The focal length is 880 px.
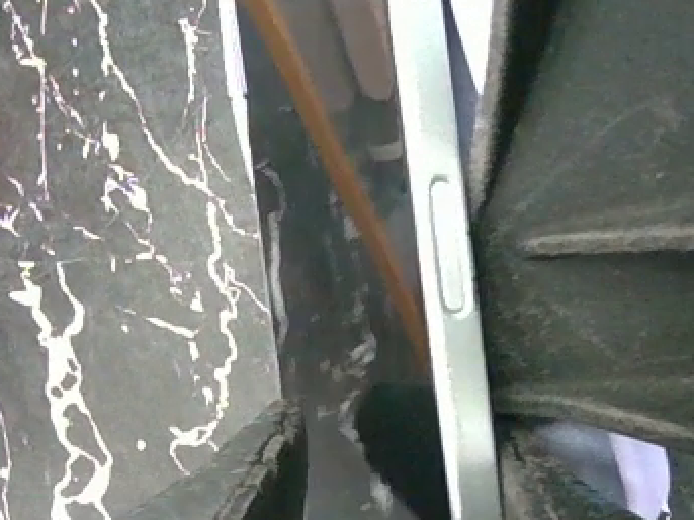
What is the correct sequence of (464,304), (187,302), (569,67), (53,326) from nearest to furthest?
(569,67) < (464,304) < (187,302) < (53,326)

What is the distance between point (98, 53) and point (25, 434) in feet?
0.44

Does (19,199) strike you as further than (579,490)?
Yes

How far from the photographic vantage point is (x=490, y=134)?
10.4 centimetres

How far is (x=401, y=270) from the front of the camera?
13.1cm

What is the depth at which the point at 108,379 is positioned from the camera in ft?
0.98

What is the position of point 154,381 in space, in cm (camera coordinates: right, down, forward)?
(-6.3, 4.0, 29.0)

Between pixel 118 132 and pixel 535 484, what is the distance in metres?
0.23

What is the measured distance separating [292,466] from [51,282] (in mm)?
206

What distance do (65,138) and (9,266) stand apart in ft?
0.17

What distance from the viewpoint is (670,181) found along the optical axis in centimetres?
8.8

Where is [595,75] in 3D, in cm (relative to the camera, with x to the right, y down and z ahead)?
(2.6, -1.9, 9.1)

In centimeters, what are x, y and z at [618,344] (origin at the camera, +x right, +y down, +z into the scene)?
(3.3, 1.0, 10.3)

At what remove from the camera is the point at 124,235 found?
0.30 meters

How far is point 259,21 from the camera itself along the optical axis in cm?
15.8

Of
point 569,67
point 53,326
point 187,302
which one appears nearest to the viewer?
point 569,67

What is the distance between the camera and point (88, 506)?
299mm

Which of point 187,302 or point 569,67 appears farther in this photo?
point 187,302

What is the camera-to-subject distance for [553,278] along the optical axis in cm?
10.8

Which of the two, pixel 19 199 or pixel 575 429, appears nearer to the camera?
pixel 575 429

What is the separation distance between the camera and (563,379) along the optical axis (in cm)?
11.1

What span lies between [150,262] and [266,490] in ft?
0.65

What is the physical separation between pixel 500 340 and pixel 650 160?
3.7cm
